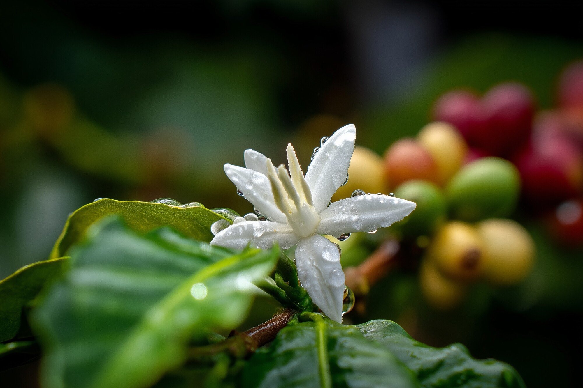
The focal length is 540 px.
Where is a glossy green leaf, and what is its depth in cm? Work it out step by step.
Position in the image: (140, 219)
Opposite edges: (64, 224), (225, 214)
Size in the image = √((225 - 64)² + (224 - 214)²) = 161 px
Real size ≈ 2.4 cm
Distance = focal length × real size / size in the image = 540 × 2.4 / 161 = 8.0 cm
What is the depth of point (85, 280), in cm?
5.4
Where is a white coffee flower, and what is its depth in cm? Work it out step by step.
Position in the image: (308, 214)
Opposite edges: (224, 165), (368, 231)
Size in the image = √((368 - 224)² + (231 - 165)²) = 158 px
Real size ≈ 2.2 cm
Distance = focal length × real size / size in the image = 540 × 2.2 / 158 = 7.5 cm
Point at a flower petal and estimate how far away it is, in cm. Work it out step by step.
Position in the image: (362, 214)
Opposite edges: (319, 223), (416, 204)
Size in the image = √((416 - 319)² + (223 - 204)²) = 99 px
Real size ≈ 1.3 cm
Distance = focal length × real size / size in the image = 540 × 1.3 / 99 = 7.1 cm
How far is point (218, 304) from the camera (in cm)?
5.5
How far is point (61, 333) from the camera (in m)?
0.05
